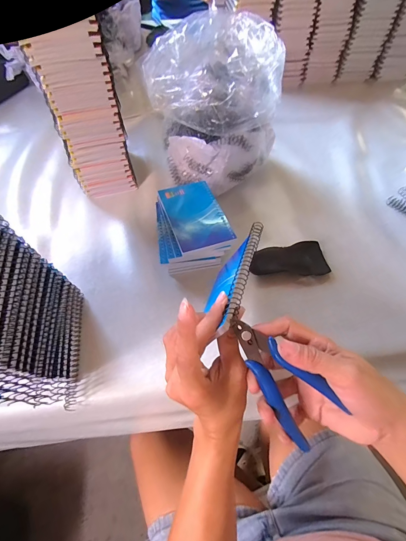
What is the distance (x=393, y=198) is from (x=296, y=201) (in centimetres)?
17.4

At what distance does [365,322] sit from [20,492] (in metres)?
1.097

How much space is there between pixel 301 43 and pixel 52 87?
61.9 cm

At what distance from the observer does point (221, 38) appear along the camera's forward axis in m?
0.432

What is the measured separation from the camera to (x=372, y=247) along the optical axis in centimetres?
46.9

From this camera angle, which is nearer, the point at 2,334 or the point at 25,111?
the point at 2,334

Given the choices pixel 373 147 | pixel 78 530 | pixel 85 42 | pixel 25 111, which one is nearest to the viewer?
pixel 85 42

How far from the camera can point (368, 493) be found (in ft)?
1.320

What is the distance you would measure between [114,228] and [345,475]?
51.5cm

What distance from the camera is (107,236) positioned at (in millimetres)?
490

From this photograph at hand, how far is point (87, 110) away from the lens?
42.6 centimetres

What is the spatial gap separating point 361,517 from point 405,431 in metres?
0.243

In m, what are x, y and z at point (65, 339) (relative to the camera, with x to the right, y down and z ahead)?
(-0.165, 0.082, 0.353)

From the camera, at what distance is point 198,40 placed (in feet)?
1.414

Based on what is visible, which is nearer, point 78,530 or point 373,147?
point 373,147

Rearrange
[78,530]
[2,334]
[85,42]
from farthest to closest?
[78,530]
[85,42]
[2,334]

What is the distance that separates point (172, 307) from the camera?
1.385 feet

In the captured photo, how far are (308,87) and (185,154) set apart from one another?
0.539 metres

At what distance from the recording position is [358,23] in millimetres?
686

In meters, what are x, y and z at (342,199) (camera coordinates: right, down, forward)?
(0.256, -0.131, 0.537)

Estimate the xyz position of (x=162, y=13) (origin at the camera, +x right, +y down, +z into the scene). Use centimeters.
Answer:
(-15.7, -98.5, 111.9)

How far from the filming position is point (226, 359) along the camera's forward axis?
253 mm

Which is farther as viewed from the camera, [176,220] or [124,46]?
[124,46]
